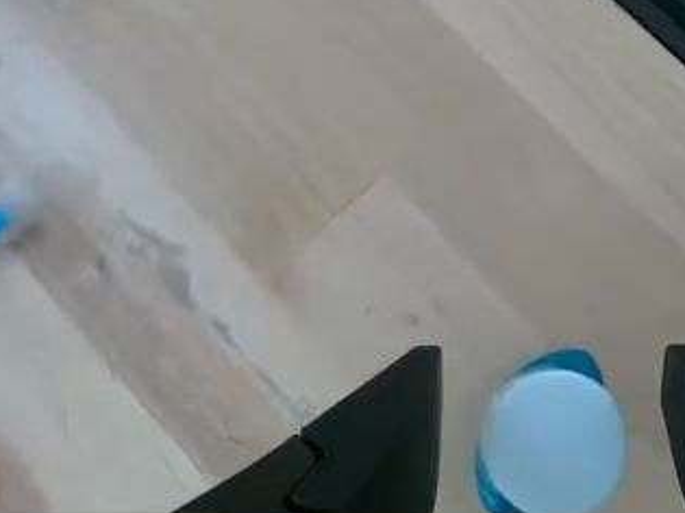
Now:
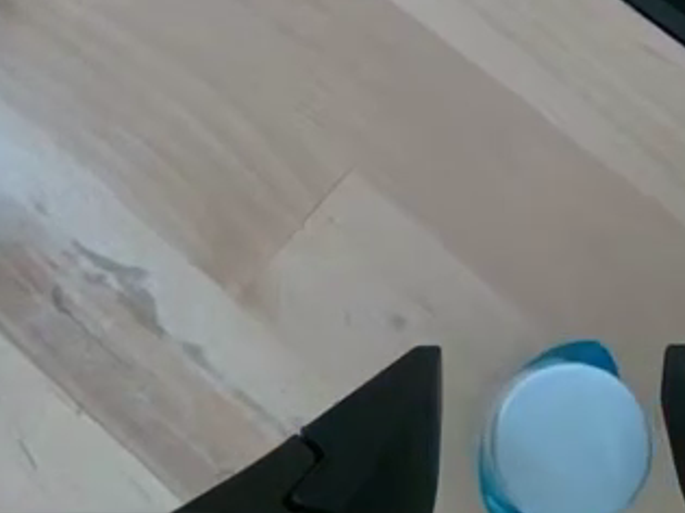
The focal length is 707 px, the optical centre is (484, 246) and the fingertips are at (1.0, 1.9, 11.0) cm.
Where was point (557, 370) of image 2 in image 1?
[549, 376]
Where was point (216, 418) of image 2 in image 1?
[233, 390]
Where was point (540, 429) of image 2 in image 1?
[531, 429]
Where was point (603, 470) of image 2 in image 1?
[586, 469]
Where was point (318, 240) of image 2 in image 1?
[344, 235]
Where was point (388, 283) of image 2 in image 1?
[404, 281]
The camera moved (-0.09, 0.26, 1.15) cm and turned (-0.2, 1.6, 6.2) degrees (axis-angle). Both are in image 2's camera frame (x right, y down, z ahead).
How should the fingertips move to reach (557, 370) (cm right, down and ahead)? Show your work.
Match in image 1: (549, 376)
Lens distortion: small
With the camera's turn undone = (549, 376) rotated by (0.2, -1.6, -6.2) degrees = (543, 366)
Shift in x = 543 - 557 = -14 px
Pixels from centre = 543 - 484 = 59 px
Depth = (focal length × move right - pixels from centre × move ahead) / shift = (707 × (-0.09) - 59 × 1.15) / (-14) = (-63.63 - 67.85) / (-14) = -131.48 / (-14) = 9.4 cm
Right of the camera = (x - centre x) × depth / focal length = (557 - 484) × 9.4 / 707 = 1.0 cm
Down from the camera = (y - centre y) × depth / focal length = (370 - 246) × 9.4 / 707 = 1.6 cm
From the fingertips = (right, down, depth) - fingertips = (1.0, 1.6, 9.4) - (1.0, 1.9, 11.0) = (0.0, -0.3, -1.6) cm
Between the fingers? yes
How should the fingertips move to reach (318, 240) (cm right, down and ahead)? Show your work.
Match in image 1: (344, 235)
Lens distortion: small
With the camera's turn undone = (344, 235) rotated by (0.2, -1.6, -6.2) degrees = (323, 249)
Shift in y = 249 - 240 = 9 px, too small to triangulate
Depth ≈ 19.1 cm
Right of the camera = (x - centre x) × depth / focal length = (318 - 484) × 19.1 / 707 = -4.5 cm
Down from the camera = (y - centre y) × depth / focal length = (240 - 246) × 19.1 / 707 = -0.2 cm
From the fingertips = (right, down, depth) - fingertips = (-4.5, -0.2, 19.1) - (1.0, 1.9, 11.0) = (-5.5, -2.1, 8.1) cm
Between the fingers? no
